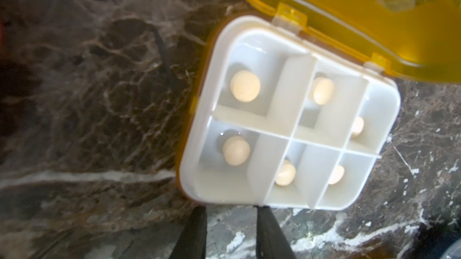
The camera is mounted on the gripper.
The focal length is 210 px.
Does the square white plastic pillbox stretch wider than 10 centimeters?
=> No
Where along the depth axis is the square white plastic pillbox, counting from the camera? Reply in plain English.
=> The distance from the camera to the square white plastic pillbox is 8.2 centimeters.
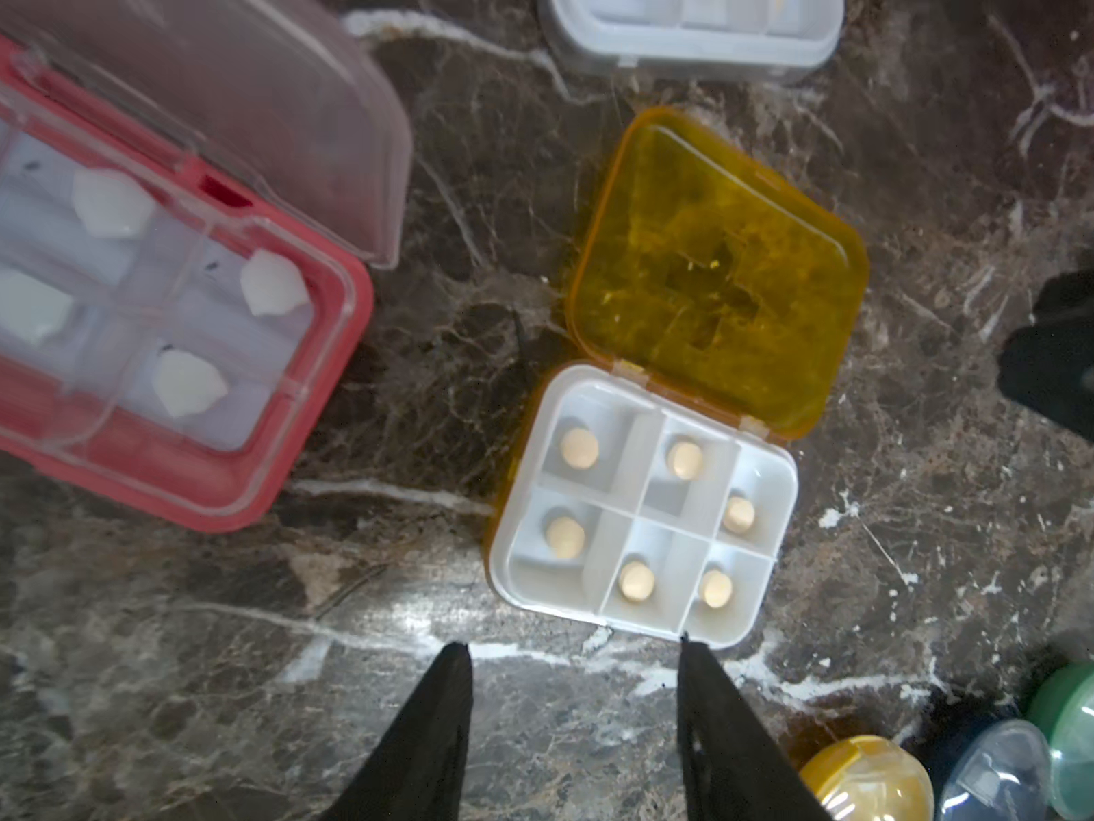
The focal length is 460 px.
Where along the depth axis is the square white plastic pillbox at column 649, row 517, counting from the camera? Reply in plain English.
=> The distance from the camera to the square white plastic pillbox at column 649, row 517 is 13.6 centimeters.
